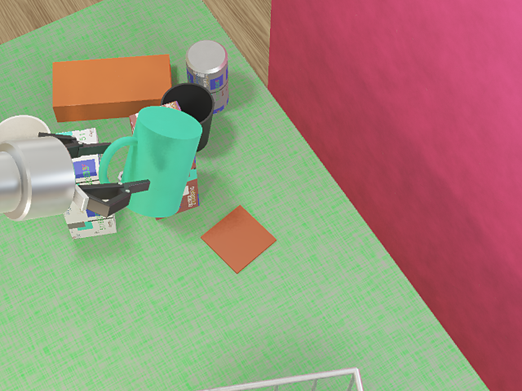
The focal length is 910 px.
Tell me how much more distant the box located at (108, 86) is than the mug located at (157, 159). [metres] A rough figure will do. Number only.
0.5

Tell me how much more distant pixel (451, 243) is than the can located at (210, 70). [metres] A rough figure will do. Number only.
0.3

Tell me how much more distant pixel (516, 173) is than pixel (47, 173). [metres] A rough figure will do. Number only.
0.5

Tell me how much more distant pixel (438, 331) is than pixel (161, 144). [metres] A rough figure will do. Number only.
0.3

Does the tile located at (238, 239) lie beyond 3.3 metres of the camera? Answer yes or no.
No

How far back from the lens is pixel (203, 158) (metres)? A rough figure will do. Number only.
1.5

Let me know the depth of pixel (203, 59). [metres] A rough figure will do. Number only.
1.4

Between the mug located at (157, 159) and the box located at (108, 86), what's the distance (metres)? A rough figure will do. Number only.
0.5

